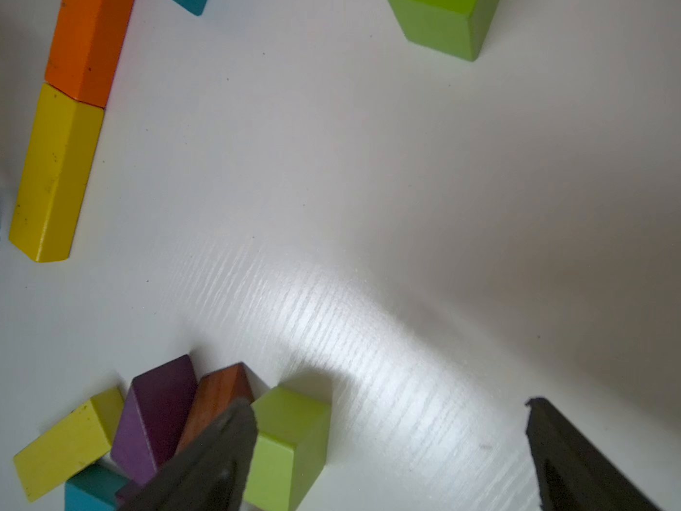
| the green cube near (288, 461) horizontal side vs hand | left |
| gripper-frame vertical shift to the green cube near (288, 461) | down 35 mm |
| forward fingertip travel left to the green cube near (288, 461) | 10 mm |
